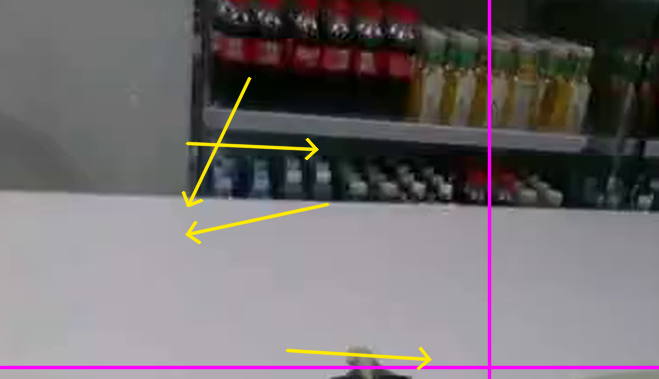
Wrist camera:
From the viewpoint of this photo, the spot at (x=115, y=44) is 1.71 meters away.
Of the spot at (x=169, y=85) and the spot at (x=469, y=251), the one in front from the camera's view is the spot at (x=469, y=251).
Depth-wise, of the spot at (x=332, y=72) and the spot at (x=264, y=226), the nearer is the spot at (x=264, y=226).
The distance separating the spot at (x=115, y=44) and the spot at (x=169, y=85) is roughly 0.17 meters.
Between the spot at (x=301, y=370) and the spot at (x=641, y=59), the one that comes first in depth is the spot at (x=301, y=370).
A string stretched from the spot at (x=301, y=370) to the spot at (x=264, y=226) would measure 0.20 meters.
